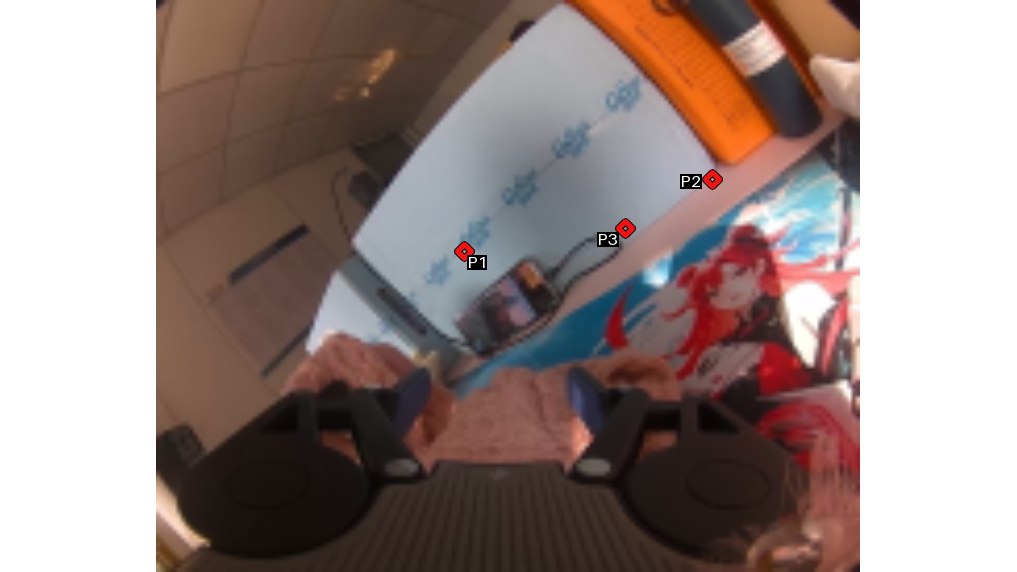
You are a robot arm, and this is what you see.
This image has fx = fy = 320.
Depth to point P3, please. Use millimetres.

383 mm

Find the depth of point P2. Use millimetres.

316 mm

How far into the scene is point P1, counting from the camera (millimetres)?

454 mm

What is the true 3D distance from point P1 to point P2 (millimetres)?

343 mm

